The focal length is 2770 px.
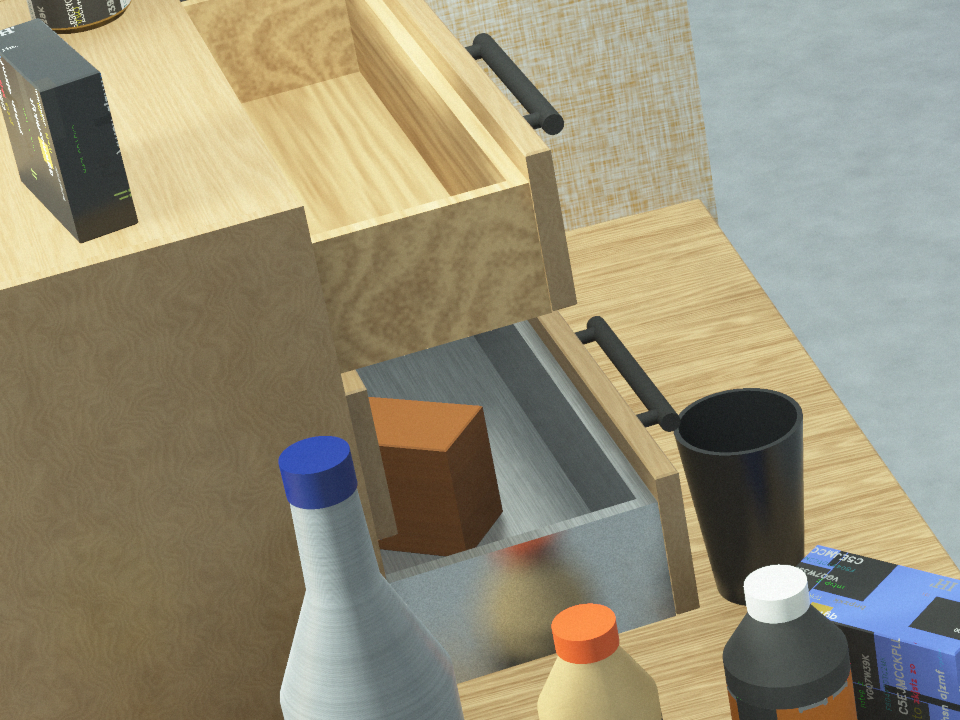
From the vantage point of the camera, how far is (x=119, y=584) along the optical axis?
124.7cm

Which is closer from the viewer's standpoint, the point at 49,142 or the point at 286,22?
the point at 49,142

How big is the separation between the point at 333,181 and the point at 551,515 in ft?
0.682

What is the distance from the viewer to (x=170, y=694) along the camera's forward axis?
127.9 cm

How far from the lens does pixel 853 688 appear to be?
133.9 centimetres

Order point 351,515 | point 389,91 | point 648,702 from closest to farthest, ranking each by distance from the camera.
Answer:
1. point 351,515
2. point 648,702
3. point 389,91

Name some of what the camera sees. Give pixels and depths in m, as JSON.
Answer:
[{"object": "bottle", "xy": [787, 654], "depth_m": 1.305}]

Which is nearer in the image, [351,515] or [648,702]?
[351,515]

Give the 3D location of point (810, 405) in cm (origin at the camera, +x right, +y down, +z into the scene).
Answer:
(20.3, 2.8, 170.4)

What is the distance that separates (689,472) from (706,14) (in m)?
2.969

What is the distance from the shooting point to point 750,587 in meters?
1.312

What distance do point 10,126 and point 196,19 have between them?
11.12 inches

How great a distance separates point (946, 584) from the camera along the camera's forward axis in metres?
1.386

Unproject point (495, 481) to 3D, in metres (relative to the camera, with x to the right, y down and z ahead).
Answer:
(0.008, 0.064, 1.450)

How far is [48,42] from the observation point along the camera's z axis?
121.3cm

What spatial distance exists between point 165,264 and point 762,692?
0.355 metres

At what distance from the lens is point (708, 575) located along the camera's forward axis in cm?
155.9

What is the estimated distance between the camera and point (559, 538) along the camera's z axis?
131.8cm
